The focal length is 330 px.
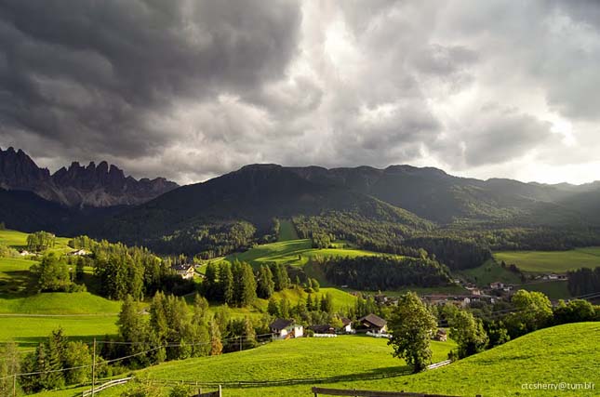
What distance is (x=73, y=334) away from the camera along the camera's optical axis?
76.2 meters

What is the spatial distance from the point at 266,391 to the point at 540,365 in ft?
89.8

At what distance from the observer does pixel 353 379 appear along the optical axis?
39344 mm

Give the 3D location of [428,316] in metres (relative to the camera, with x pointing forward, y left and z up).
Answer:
(43.62, -17.17, -15.80)

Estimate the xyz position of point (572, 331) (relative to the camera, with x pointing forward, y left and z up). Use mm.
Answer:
(42375, -35418, -17286)

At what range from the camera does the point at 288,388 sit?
123 feet

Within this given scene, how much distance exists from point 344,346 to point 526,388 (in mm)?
49142

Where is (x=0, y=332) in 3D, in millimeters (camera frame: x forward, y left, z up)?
(73688, 67685, -30269)

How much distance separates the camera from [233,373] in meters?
48.0

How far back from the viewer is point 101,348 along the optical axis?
68875 millimetres

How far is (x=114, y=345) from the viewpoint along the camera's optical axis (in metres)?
69.8

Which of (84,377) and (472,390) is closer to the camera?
(472,390)

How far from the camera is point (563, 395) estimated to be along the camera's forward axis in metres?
21.6

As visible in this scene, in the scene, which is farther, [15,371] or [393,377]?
[15,371]

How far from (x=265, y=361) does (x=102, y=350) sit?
127 ft

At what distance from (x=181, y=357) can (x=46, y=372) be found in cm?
2655

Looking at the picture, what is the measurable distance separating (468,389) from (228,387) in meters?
27.5

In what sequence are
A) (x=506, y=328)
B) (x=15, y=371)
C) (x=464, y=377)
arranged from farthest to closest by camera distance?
1. (x=506, y=328)
2. (x=15, y=371)
3. (x=464, y=377)

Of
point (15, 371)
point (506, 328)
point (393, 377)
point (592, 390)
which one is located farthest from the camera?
point (506, 328)

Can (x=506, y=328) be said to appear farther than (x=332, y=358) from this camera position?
Yes

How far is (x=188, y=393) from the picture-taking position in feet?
72.0

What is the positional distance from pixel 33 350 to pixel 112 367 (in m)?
15.1

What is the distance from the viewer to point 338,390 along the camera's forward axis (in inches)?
709
